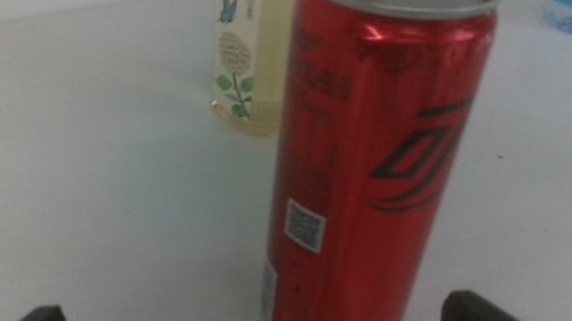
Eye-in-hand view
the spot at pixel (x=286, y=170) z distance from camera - 19.4 centimetres.
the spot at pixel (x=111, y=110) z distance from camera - 40.2 centimetres.
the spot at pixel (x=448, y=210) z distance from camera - 33.8 centimetres.
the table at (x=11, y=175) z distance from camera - 33.0 centimetres.
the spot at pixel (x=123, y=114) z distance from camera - 39.8 centimetres.
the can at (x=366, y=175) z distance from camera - 17.6 centimetres.
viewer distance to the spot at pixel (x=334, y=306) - 21.2 centimetres.
